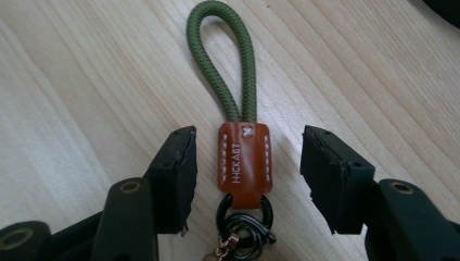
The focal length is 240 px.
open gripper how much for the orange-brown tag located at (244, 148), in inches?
about 1.0 inches

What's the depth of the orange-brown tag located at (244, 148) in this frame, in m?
about 0.108 metres

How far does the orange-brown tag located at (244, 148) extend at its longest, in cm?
about 3.9 centimetres

